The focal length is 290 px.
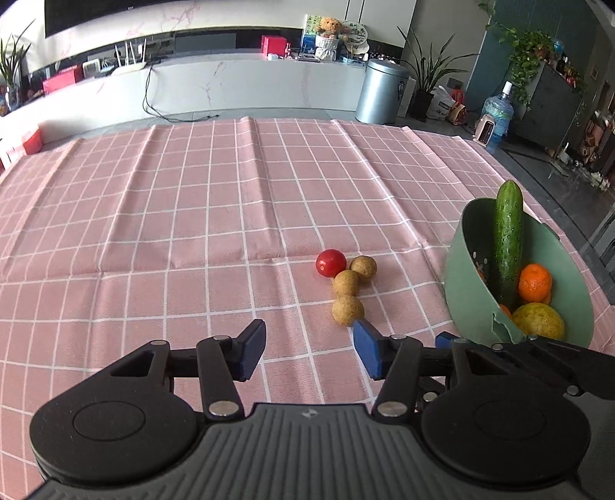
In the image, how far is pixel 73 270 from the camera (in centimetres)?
22.4

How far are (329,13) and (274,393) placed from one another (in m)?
1.99

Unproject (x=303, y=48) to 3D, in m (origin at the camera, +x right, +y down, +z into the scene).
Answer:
(-0.033, -1.312, 1.460)

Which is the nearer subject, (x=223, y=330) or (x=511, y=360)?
(x=511, y=360)

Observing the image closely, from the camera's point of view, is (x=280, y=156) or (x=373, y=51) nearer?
(x=280, y=156)

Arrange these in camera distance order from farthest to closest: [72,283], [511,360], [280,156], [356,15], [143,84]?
[356,15] → [143,84] → [280,156] → [72,283] → [511,360]

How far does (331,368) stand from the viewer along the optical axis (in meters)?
0.21

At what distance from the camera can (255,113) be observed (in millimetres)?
1446

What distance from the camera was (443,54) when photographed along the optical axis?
1.59m

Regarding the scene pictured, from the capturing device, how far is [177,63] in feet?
3.85

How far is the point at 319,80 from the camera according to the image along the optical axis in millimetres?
1467

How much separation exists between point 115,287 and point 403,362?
0.25m

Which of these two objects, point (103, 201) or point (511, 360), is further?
point (103, 201)

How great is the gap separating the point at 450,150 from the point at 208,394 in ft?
2.10

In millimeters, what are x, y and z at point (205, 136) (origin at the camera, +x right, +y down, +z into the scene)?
(-171, -199, 423)

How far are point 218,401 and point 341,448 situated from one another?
0.111ft

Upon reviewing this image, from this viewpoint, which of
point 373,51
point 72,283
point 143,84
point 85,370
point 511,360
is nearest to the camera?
point 511,360

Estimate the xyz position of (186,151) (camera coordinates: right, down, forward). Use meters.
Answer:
(-0.187, -0.161, 0.388)

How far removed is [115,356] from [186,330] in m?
0.07

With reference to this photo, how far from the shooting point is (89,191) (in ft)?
1.00

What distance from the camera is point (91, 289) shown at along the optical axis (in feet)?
0.71

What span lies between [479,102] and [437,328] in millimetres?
2788

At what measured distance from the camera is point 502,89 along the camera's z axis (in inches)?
76.94
